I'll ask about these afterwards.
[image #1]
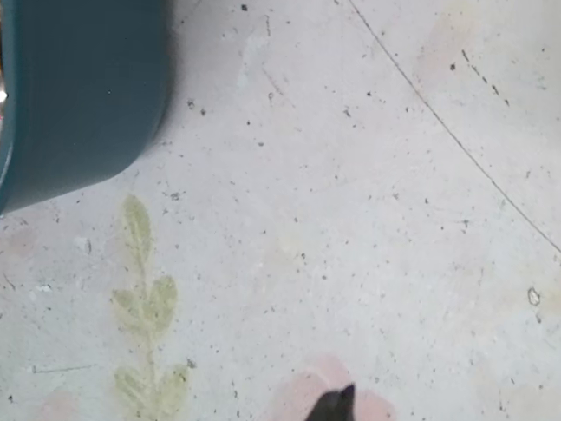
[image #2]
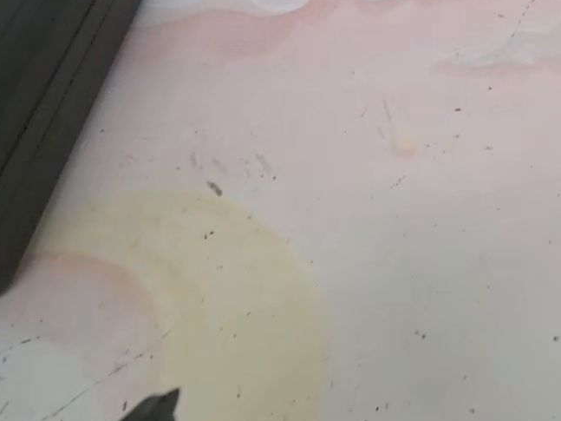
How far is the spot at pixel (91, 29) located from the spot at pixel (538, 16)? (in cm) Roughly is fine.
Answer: Roughly 24 centimetres in a straight line.
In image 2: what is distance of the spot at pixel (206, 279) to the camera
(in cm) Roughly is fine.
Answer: About 27 centimetres.
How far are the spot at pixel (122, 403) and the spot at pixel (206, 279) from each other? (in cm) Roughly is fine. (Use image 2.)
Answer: Close to 5 centimetres.
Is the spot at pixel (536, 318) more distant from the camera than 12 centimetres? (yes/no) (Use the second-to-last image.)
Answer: yes
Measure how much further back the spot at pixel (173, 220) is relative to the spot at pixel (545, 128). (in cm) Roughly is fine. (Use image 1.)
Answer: Depth difference is 10 centimetres.
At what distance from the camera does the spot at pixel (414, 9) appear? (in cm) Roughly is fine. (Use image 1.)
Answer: Around 17 centimetres.
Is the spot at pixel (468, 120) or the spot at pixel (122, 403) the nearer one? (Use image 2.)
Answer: The spot at pixel (122, 403), I think.
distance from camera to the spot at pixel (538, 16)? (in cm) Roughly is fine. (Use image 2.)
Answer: Looks like 32 centimetres.
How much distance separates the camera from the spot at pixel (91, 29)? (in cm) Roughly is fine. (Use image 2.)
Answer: 30 centimetres or so.
